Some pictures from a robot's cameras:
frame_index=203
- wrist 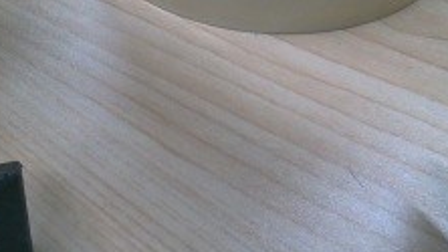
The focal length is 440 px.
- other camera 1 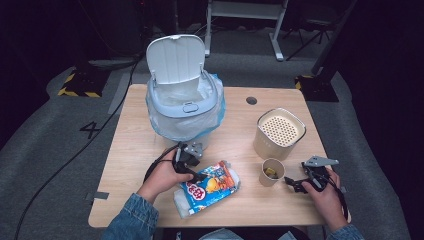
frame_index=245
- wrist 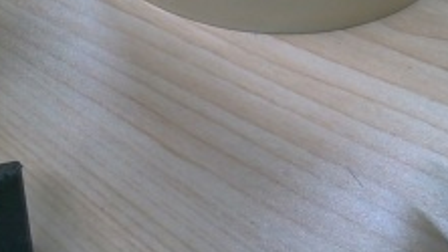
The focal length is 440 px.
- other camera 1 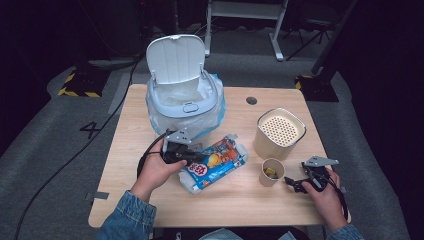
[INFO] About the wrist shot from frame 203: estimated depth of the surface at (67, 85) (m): 0.114
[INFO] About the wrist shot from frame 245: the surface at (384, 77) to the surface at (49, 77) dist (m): 0.089
